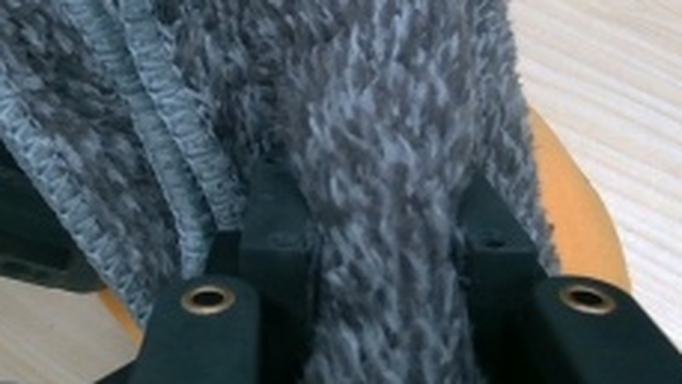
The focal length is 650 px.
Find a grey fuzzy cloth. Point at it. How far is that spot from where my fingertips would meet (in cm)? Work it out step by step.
Where the fingertips would meet: pixel (353, 192), depth ≈ 11.2 cm
Grey fuzzy cloth: pixel (245, 7), depth ≈ 9.8 cm
Forward = object depth - fingertip depth = 9.8 - 11.2 = -1.4 cm
Right of the fingertips ≈ -1.7 cm
Down from the fingertips ≈ -2.9 cm
Distance = √(forward² + right² + down²) = √((-1.4)² + (-1.7)² + (-2.9)²) = 3.6 cm
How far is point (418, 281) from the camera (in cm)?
7.4
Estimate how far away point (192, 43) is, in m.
0.097
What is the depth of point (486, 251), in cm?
7.4
